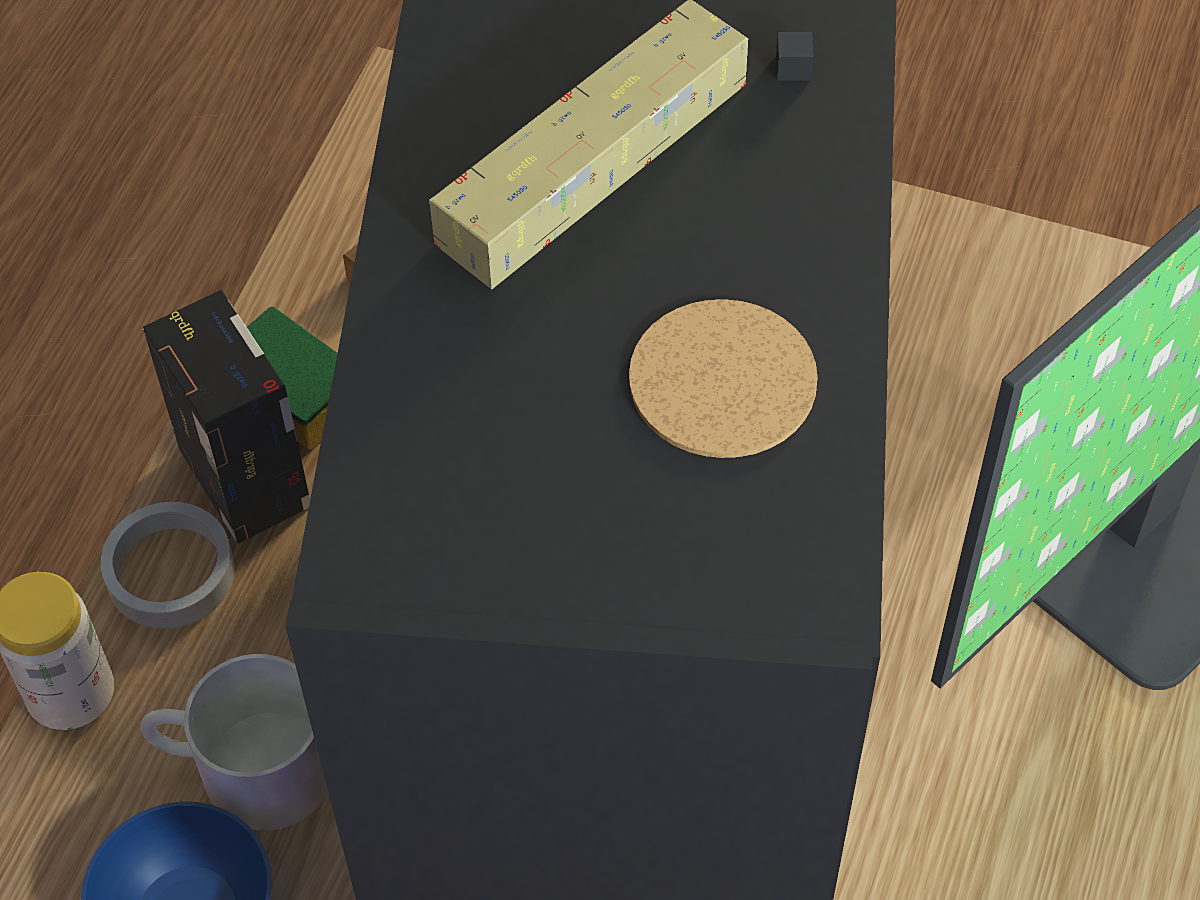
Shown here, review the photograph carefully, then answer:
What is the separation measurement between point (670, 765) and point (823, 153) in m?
0.333

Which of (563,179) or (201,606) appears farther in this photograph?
(201,606)

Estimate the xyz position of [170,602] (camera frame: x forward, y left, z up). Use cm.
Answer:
(163.9, 30.7, -10.9)

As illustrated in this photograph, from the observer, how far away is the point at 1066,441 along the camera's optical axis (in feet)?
4.338

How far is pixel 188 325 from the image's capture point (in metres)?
1.606

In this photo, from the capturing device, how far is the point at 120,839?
59.99 inches

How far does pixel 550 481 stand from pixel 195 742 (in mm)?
533

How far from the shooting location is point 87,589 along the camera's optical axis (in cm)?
167.4

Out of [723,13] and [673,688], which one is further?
[723,13]

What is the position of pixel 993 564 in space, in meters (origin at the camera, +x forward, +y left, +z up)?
(1.374, -0.236, -0.069)

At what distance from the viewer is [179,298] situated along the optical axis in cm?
289.8

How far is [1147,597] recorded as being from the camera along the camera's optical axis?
164.9 cm

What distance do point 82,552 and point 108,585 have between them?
3.537ft

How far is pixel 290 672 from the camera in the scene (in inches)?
60.99

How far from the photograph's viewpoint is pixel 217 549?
1691 mm

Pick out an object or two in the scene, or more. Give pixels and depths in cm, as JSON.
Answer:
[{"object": "mug", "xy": [249, 737], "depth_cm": 160.2}]

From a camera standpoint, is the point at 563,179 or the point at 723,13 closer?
the point at 563,179

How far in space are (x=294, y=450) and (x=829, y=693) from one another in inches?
26.30
